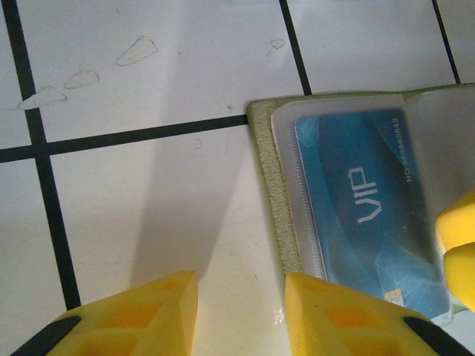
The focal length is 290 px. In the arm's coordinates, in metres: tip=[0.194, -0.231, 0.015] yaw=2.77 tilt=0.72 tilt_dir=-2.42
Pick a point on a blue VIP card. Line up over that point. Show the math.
Blue VIP card: pixel (361, 176)
Going straight down, the gripper lands at: (231, 282)
Gap right in the picture ~ 0.049 m
Gap up in the picture ~ 0.039 m
Picture right, in the arm's axes = (cos(yaw), sin(yaw)) = (cos(2.77), sin(2.77)) = (-0.932, 0.363)
Picture up, in the arm's axes = (-sin(yaw), cos(yaw)) = (-0.363, -0.932)
Move = gap right * picture right + gap up * picture up = 0.049 * (-0.932, 0.363) + 0.039 * (-0.363, -0.932) = (-0.060, -0.019) m
New position = tip + move = (0.194, -0.231) + (-0.060, -0.019) = (0.134, -0.250) m
Length of the move = sqrt((-0.060)**2 + (-0.019)**2) = 0.063 m
Lined up to begin with (within 0.02 m)? 0.063 >= 0.02, so no
